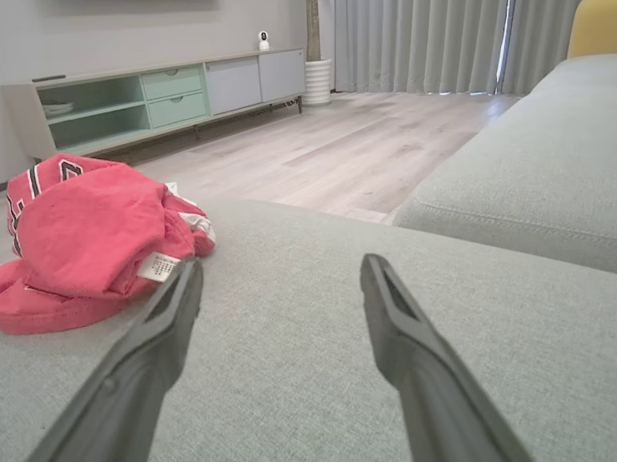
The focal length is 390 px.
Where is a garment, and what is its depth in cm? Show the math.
Pixel: (95, 216)
Edge pixels: (52, 330), (133, 170)
Size in pixels = √((133 - 52)² + (330 - 170)²) = 179 px
Actual size ≈ 15.9 cm
Depth = focal length × actual size / size in pixels = 390 × 15.9 / 179 = 34.6 cm
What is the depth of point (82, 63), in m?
2.180
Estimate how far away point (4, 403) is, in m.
0.264
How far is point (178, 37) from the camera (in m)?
2.591
